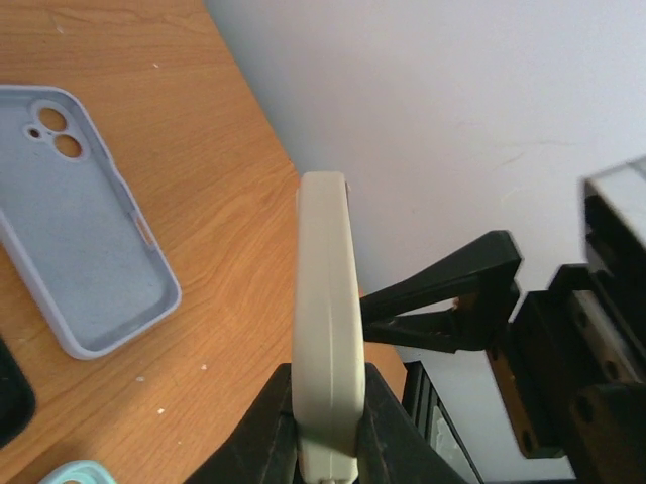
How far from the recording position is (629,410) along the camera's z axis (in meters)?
0.110

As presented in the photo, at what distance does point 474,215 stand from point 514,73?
16.4 cm

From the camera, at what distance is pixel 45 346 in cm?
19.3

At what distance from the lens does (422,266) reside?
0.537m

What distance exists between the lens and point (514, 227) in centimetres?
48.0

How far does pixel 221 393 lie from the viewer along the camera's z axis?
0.275 meters

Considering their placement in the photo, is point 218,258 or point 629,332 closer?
point 629,332

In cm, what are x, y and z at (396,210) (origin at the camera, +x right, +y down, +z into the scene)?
(10.0, -4.3, 51.6)

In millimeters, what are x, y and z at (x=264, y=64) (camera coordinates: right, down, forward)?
(-68, -222, 486)

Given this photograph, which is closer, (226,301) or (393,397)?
(393,397)

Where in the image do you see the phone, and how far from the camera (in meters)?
[326, 303], 0.061 meters

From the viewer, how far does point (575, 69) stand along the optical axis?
15.60 inches

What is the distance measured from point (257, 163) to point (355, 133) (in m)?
0.143

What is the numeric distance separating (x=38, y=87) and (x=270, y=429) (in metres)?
0.253

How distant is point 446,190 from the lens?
48.6cm

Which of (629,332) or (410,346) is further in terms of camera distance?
(410,346)

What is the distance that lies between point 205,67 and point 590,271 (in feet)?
1.231

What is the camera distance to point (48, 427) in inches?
7.20
